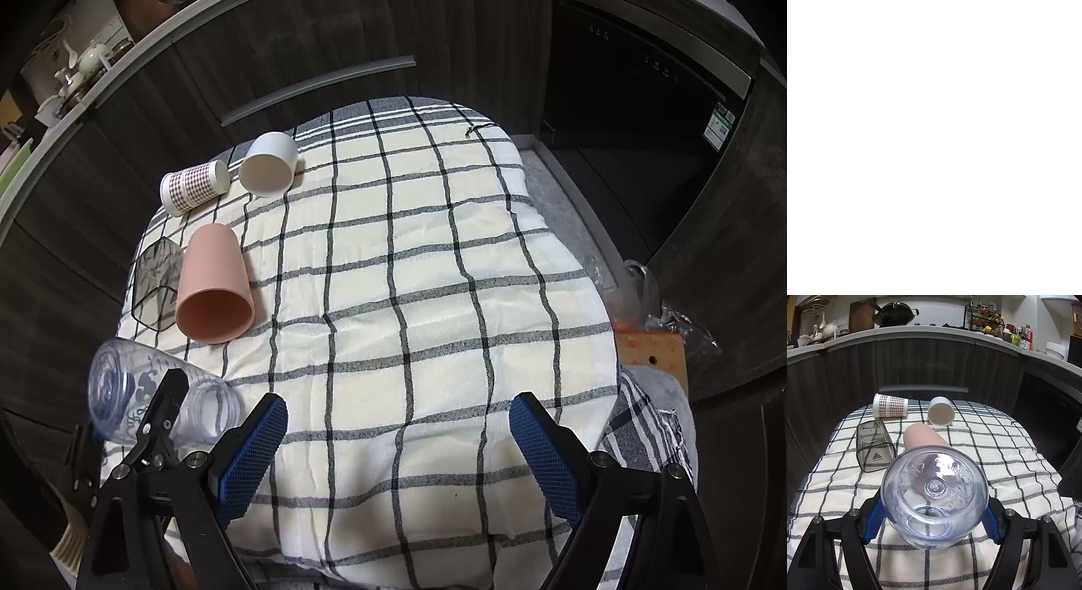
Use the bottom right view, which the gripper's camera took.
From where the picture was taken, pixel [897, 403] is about 35.6 cm away.
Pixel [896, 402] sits 35.5 cm from the camera.
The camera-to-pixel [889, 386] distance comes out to 80.8 cm.
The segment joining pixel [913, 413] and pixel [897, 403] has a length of 7.0 cm.
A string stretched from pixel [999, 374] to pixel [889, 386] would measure 75.5 cm.
